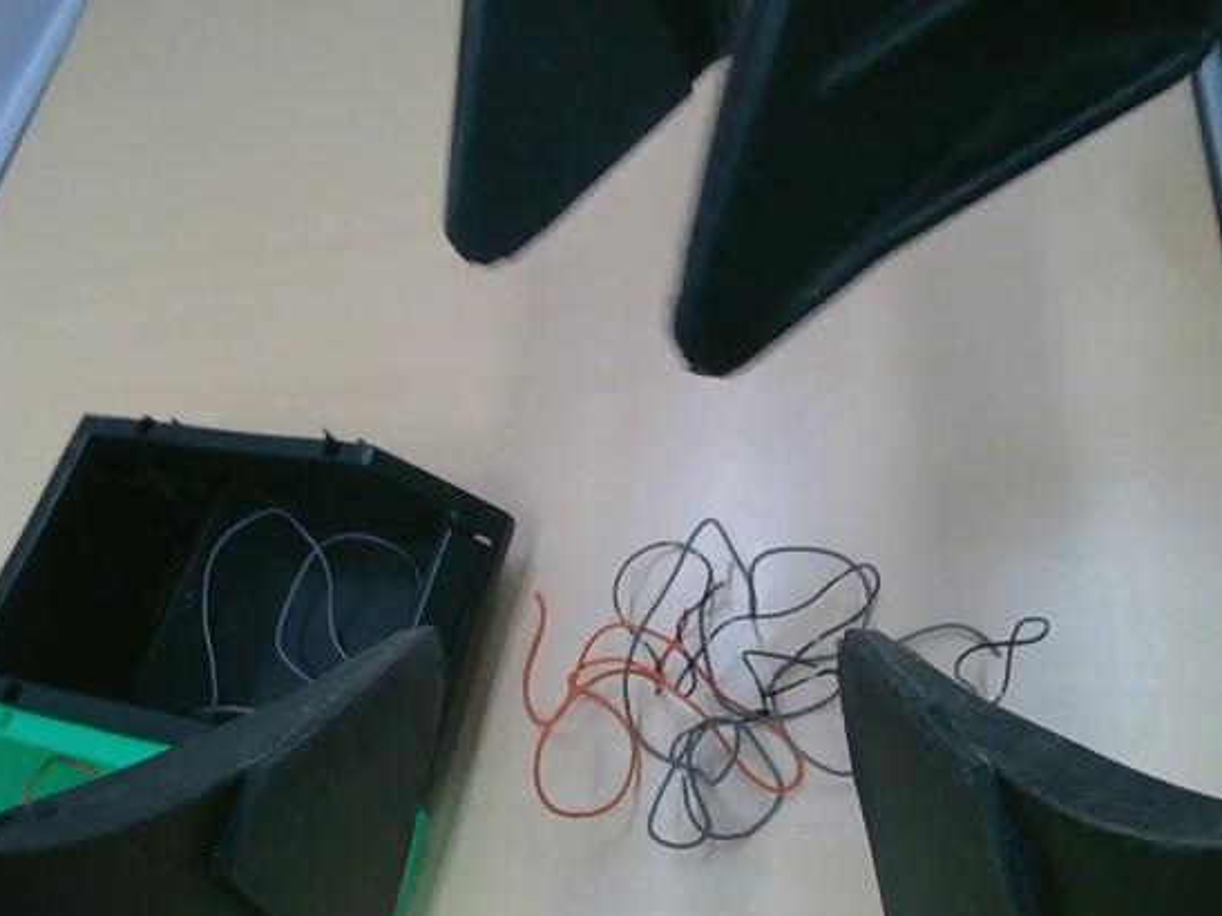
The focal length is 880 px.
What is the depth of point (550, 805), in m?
0.341
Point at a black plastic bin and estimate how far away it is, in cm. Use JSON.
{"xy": [97, 615], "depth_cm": 36.5}
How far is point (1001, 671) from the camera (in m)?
0.328
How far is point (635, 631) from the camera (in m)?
0.362
